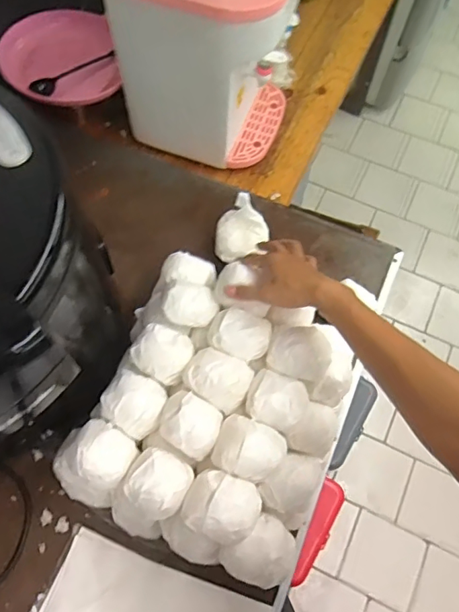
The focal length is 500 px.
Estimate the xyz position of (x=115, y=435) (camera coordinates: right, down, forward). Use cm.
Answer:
(-14.4, 16.3, 62.6)

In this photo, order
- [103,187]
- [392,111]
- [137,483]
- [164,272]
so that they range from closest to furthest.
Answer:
[137,483], [164,272], [103,187], [392,111]

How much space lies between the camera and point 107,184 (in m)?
0.920

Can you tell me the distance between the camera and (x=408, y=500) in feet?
4.736

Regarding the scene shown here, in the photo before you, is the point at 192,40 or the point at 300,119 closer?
the point at 192,40

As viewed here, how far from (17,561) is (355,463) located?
3.462 feet

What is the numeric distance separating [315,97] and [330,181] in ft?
3.122

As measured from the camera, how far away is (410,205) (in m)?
2.018

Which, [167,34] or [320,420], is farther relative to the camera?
[167,34]

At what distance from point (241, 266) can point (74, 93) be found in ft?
1.741

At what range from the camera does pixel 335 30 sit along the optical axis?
122.8 centimetres

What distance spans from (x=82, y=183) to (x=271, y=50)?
15.69 inches

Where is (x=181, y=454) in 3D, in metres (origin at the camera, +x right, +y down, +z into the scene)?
(-0.061, 0.189, 0.633)

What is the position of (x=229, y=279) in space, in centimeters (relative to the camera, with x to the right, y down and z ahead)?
(0.0, -3.7, 69.8)

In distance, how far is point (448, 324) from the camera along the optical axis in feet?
5.724

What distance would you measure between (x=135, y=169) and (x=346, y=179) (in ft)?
4.269

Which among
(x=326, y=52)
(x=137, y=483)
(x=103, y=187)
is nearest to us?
(x=137, y=483)

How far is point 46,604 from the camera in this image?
0.649m

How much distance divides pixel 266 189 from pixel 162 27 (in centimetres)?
34.7

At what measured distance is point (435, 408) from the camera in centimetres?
47.1

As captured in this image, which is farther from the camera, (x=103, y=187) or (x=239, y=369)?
(x=103, y=187)

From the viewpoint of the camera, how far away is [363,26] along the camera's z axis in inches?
49.23

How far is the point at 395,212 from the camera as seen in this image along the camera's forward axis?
2016 mm
